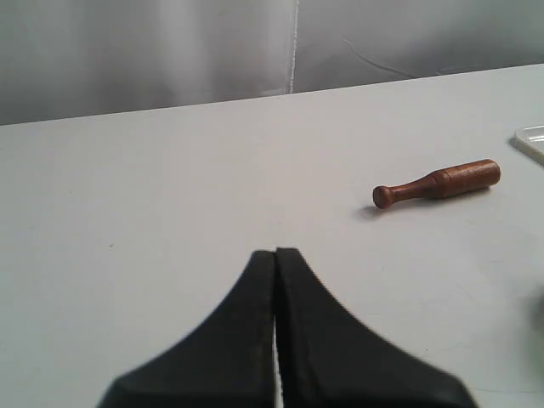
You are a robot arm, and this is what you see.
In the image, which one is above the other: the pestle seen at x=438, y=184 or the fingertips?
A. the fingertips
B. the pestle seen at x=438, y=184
B
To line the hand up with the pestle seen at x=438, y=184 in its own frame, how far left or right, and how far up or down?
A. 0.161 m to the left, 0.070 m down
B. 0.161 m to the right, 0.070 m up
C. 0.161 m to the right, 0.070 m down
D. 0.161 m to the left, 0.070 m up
C
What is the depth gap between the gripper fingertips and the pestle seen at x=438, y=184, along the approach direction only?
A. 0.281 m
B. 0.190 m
A
